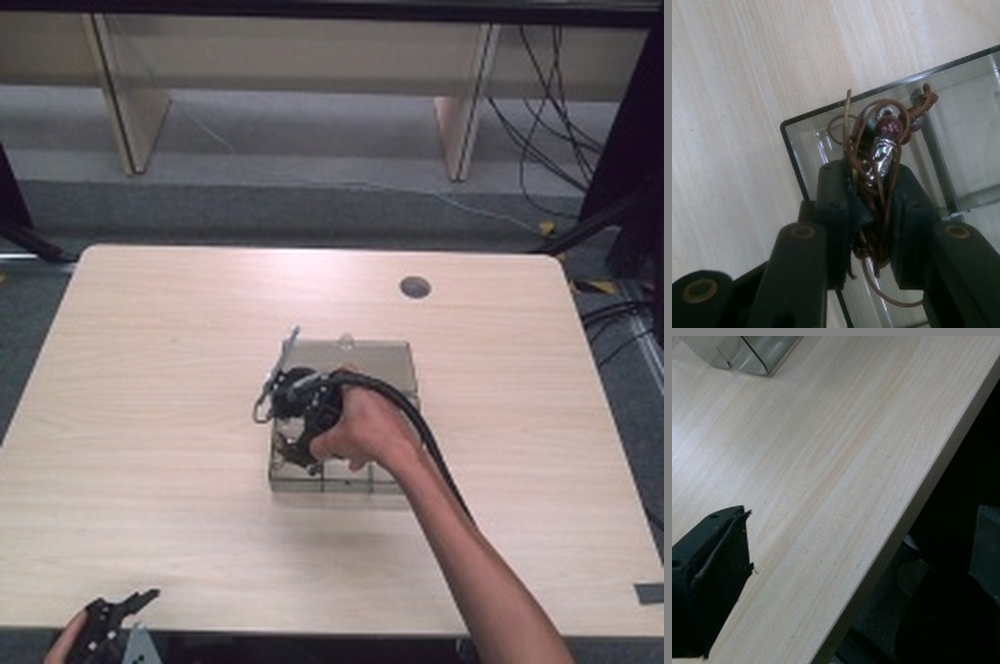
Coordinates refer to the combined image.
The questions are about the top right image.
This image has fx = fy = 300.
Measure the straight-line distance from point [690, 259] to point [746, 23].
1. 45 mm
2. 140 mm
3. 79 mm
2.
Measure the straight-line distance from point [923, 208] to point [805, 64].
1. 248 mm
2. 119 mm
2.
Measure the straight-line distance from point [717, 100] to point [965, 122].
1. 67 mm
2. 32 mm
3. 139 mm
3.
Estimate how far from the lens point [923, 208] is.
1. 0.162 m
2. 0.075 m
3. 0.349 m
2.
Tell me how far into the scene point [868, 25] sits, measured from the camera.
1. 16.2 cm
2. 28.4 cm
1.
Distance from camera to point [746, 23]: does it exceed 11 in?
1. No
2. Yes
1.
